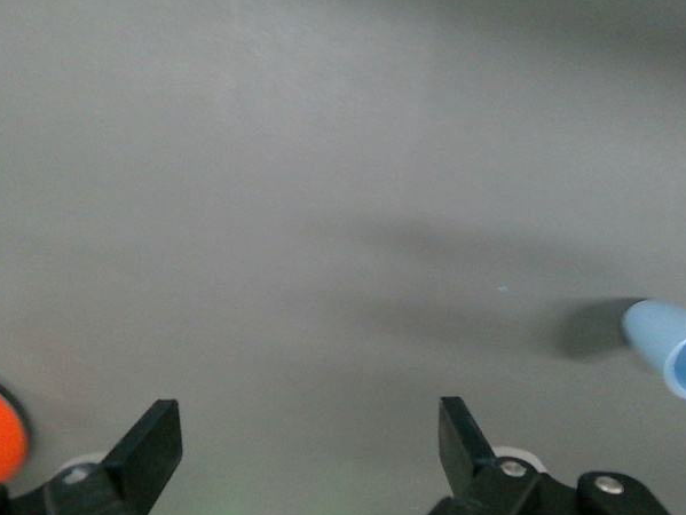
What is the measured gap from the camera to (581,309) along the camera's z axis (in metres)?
0.534

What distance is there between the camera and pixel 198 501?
645mm

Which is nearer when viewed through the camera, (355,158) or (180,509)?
(355,158)

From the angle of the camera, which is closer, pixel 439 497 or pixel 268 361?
pixel 268 361

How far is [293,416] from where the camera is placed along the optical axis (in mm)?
594

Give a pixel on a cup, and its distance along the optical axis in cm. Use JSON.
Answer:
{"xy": [668, 345], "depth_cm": 45.0}

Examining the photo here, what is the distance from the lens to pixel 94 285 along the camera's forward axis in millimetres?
552

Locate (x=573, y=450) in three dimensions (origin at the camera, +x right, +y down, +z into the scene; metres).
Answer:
(0.308, 0.258, 0.591)

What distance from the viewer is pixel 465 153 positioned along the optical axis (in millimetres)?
487

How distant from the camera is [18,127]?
499 mm

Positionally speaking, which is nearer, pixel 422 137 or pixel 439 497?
pixel 422 137

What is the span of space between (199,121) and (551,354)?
19.77 inches

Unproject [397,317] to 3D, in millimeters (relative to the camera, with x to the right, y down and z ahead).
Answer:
(67, 74, 546)

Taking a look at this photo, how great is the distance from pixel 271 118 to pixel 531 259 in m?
0.337

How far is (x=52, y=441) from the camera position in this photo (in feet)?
2.050

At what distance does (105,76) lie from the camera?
47.9 cm

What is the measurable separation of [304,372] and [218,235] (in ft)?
0.678

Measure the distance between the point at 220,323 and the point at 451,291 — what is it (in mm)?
290
